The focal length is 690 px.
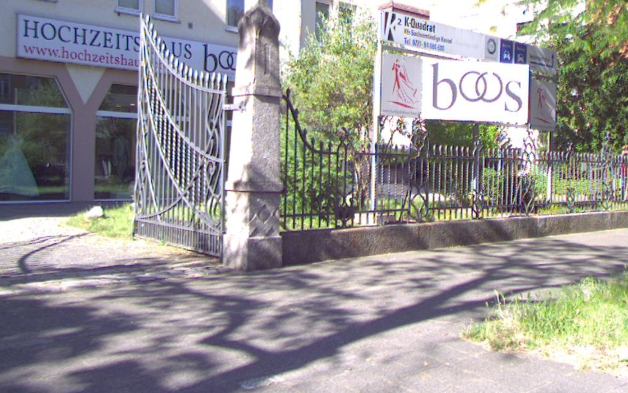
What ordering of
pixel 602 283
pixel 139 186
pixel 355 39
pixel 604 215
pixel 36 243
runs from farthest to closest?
pixel 604 215 → pixel 355 39 → pixel 139 186 → pixel 36 243 → pixel 602 283

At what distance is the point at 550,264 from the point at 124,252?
5.33 m

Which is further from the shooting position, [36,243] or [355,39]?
[355,39]

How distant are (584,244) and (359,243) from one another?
4120 millimetres

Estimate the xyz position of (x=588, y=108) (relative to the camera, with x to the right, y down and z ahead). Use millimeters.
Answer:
(10796, -3362, 26960)

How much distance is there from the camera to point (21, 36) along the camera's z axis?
53.3ft

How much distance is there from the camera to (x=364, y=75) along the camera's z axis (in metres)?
11.9

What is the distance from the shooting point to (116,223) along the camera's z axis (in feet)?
35.1

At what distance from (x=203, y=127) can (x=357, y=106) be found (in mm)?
4760

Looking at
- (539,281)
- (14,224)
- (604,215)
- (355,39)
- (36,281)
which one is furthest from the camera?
(604,215)

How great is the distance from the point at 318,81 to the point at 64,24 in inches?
318

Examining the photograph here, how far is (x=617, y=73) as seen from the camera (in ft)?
84.9

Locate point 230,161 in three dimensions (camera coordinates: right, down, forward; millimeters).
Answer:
(-947, -390, 7814)

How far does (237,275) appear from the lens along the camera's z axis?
7283mm

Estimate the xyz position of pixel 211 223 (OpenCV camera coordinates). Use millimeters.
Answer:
(-1332, 337, 8933)

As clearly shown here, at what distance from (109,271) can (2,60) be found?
1102 centimetres

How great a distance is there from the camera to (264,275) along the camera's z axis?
7360 mm

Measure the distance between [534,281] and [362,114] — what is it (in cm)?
559

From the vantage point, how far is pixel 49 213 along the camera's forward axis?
13662 millimetres

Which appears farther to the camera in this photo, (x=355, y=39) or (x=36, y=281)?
(x=355, y=39)

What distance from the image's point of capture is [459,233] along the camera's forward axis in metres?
10.2

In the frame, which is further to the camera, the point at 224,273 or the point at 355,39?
the point at 355,39

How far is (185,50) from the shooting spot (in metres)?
19.1
